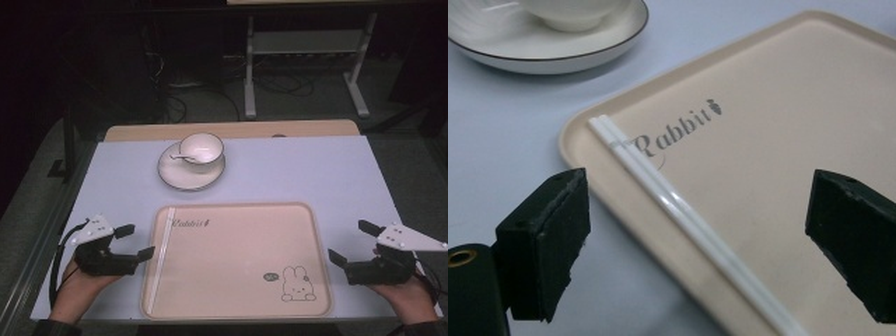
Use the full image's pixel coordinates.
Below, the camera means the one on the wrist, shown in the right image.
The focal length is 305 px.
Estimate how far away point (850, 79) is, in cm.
30.5
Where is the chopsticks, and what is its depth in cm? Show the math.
Position in the image: (670, 201)
Opposite edges: (688, 236), (705, 221)
Size in pixels = sqrt((705 - 688)^2 + (236 - 221)^2) = 23 px
True size ≈ 1.4 cm
Distance = focal length * true size / size in pixels = 305 * 1.4 / 23 = 18.6 cm
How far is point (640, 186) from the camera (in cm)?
19.7
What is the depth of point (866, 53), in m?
0.344
